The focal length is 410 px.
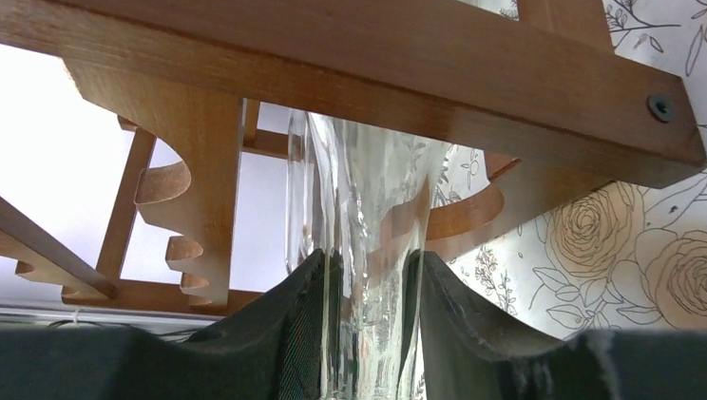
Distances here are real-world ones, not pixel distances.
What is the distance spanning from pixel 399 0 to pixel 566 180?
3.06 inches

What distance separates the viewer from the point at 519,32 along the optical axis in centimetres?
9.5

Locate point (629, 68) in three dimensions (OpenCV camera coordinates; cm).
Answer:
(7.2, -3.4, 10.4)

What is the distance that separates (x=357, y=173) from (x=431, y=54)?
0.158ft

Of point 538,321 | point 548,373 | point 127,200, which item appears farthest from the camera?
point 127,200

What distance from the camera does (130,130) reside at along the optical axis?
0.52 meters

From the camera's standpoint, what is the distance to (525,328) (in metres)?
0.08

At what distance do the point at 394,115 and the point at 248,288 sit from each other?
73.7 centimetres

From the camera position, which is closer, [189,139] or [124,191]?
[189,139]

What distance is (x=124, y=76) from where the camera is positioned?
0.299 ft

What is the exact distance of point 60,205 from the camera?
63.0 centimetres

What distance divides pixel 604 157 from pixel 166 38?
10.0cm

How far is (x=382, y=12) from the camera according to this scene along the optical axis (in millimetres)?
84

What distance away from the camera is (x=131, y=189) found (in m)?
0.46

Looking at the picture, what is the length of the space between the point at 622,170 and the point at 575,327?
0.06m

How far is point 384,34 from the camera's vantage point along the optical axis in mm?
83

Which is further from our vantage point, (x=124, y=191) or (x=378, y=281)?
(x=124, y=191)

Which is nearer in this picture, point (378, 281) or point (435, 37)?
point (435, 37)

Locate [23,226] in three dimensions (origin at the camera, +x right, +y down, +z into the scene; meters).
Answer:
(-0.190, 0.015, 0.244)

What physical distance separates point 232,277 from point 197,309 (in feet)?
1.09

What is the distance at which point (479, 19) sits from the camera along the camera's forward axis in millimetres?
92

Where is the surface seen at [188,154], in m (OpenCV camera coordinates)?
(-0.049, -0.013, 0.125)

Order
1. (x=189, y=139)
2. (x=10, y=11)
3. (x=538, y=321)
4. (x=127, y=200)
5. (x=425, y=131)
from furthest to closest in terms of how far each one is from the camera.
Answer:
(x=127, y=200), (x=538, y=321), (x=189, y=139), (x=425, y=131), (x=10, y=11)
